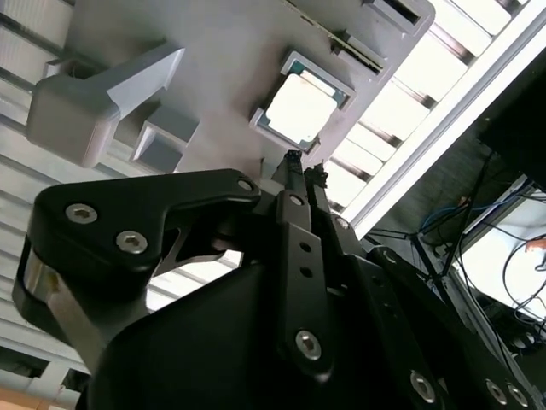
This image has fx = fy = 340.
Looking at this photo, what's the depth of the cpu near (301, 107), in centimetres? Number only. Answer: 25
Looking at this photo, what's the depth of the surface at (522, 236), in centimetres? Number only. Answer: 121
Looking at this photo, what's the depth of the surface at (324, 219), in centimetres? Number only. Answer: 13
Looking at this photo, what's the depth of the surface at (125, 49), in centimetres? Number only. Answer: 25
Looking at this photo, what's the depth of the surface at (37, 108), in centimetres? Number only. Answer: 13
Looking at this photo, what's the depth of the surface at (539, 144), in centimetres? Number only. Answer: 94
